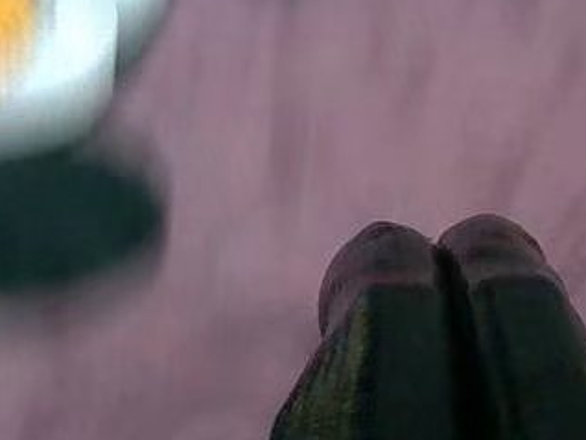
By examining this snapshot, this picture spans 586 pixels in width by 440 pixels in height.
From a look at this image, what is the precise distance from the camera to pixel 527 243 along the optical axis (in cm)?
8.8

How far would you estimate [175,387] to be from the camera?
142 millimetres

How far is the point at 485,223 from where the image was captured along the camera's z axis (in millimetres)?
101

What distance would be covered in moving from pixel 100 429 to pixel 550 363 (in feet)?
0.34

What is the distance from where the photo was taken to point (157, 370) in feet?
0.47

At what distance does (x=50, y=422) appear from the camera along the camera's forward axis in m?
0.14

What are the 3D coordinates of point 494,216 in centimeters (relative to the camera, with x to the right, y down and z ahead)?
(3.2, -0.1, 11.4)

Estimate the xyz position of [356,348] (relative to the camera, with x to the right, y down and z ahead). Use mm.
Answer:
(6, 11, 66)

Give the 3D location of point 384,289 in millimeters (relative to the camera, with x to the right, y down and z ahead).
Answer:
(9, 7, 72)

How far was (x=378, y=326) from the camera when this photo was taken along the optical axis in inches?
2.63

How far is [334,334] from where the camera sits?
0.07 meters

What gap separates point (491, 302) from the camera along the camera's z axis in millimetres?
67

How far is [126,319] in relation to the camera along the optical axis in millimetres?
148
